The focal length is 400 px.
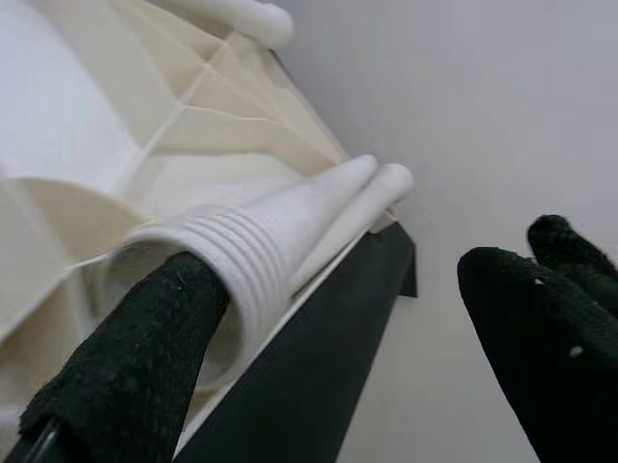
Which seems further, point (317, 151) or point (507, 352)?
point (317, 151)

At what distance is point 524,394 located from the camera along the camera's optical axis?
74 mm

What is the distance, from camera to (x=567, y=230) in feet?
0.688

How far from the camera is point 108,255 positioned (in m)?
0.097

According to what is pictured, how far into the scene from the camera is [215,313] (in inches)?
3.28

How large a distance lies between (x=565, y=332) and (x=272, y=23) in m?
0.489

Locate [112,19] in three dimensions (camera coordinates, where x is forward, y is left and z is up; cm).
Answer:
(22.4, 11.5, 12.3)

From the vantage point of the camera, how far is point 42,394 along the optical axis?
5.4cm

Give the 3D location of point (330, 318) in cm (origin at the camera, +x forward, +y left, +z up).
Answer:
(28.4, -1.4, -6.3)

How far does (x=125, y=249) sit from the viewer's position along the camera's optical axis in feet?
0.314

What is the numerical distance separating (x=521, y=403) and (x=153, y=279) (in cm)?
7.5

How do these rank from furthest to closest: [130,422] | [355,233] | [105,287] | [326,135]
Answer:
[326,135]
[355,233]
[105,287]
[130,422]

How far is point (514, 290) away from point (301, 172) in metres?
0.308

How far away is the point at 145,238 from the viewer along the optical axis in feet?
0.309

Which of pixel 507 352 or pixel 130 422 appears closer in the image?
pixel 130 422

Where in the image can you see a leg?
[262,259]

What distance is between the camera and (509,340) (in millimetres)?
81

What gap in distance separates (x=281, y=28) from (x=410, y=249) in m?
0.362
